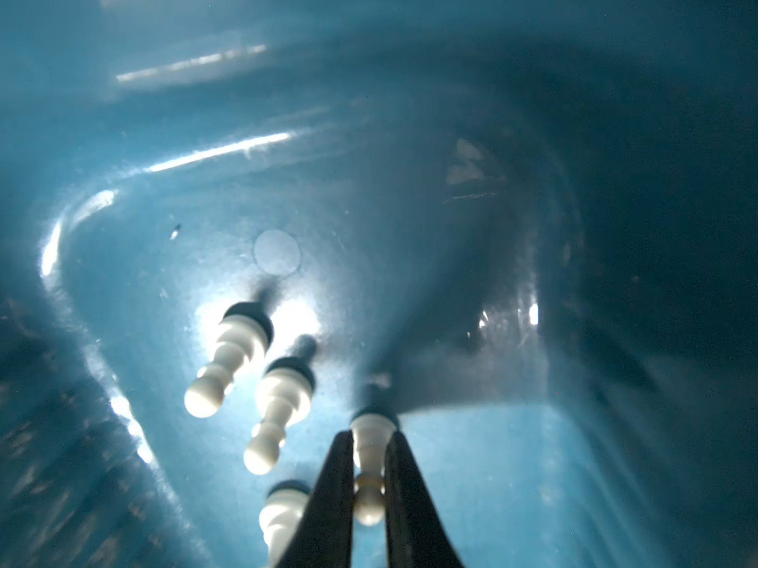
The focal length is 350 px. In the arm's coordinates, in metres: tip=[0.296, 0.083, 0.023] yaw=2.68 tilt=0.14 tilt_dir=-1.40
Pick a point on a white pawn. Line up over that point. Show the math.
White pawn: pixel (369, 450)
Where the gripper would land: (368, 451)
Offset right in the picture ≈ 0.000 m
Offset up in the picture ≈ -0.001 m
Picture right, in the arm's axes = (cos(yaw), sin(yaw)) = (cos(2.68), sin(2.68)) = (-0.895, 0.445)
Picture up, in the arm's axes = (-sin(yaw), cos(yaw)) = (-0.445, -0.895)
Move = offset right · picture right + offset up · picture up = 0.000 · (-0.895, 0.445) + (-0.001) · (-0.445, -0.895) = (0.000, 0.001) m
New position = tip + move = (0.296, 0.083) + (0.000, 0.001) = (0.296, 0.084) m
Distance to move = √(0.000² + 0.001²) = 0.001 m
Already lined up (within 0.02 m)? 0.001 < 0.02, so yes
